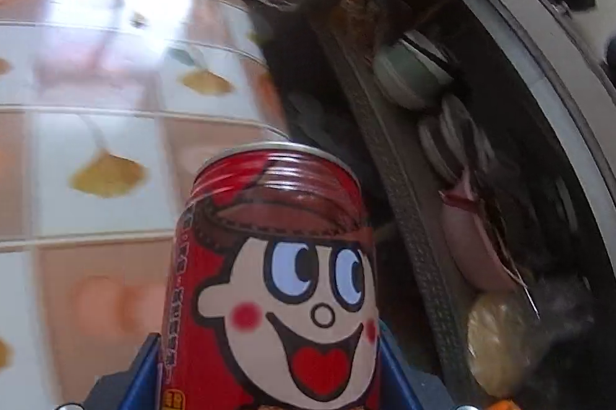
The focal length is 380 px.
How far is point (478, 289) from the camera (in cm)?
64.3
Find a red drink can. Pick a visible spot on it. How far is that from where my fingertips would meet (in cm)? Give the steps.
Where the fingertips would meet: at (263, 347), depth: about 13.1 cm
Red drink can: at (273, 320), depth: about 9.0 cm
Forward = object depth - fingertip depth = 9.0 - 13.1 = -4.1 cm
Right of the fingertips: about 0.3 cm
Down from the fingertips: about -1.7 cm
Distance = sqrt(forward^2 + right^2 + down^2) = sqrt((-4.1)^2 + 0.3^2 + (-1.7)^2) = 4.4 cm
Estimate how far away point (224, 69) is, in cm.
33.6
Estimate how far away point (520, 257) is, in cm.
60.1
